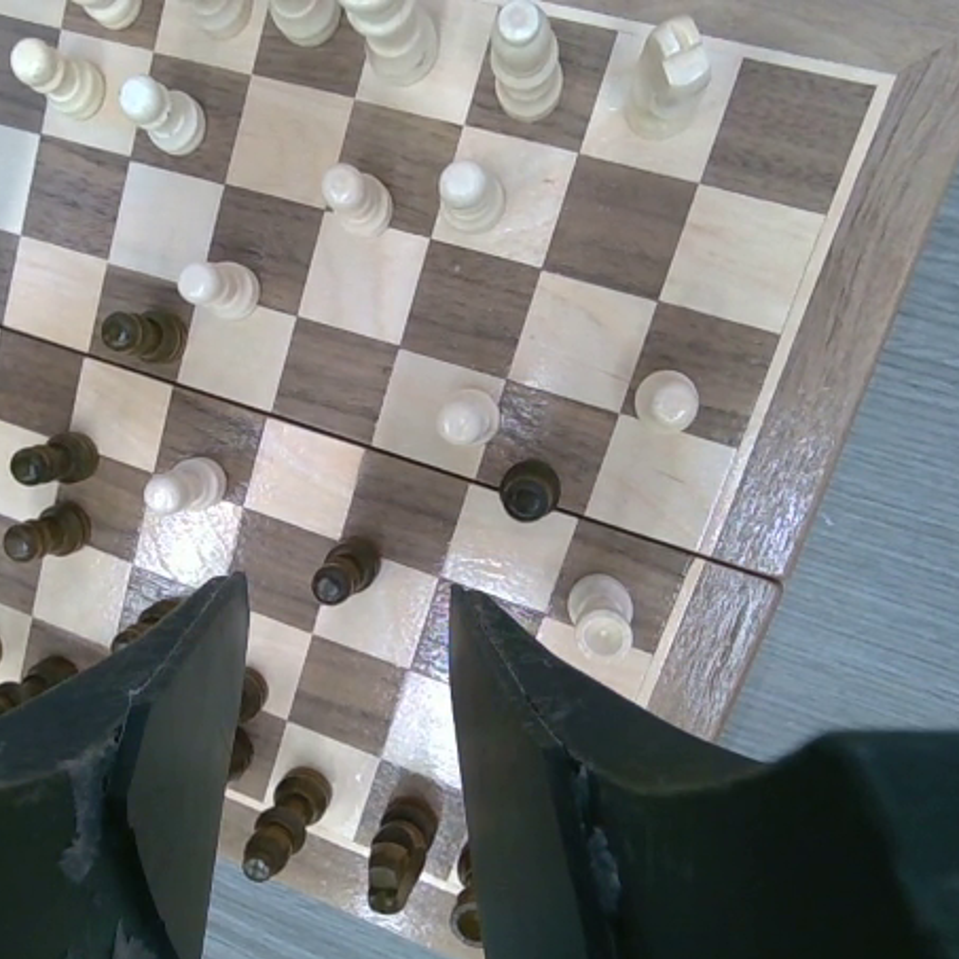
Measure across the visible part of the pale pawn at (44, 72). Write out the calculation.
Physical span ≈ 2.8 cm
Edges: (10, 55), (103, 102)
Apparent span = √((103 − 10)² + (102 − 55)²) = 104 px
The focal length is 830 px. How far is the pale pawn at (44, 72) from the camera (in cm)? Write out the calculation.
Distance from the camera = focal length × physical span ÷ apparent span = 830 × 2.8 ÷ 104 = 22.3 cm
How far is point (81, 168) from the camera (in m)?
0.242
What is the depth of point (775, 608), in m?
0.214
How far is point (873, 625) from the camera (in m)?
0.231
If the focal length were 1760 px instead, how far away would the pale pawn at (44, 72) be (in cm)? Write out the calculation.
Distance from the camera = focal length × physical span ÷ apparent span = 1760 × 2.8 ÷ 104 = 47.4 cm
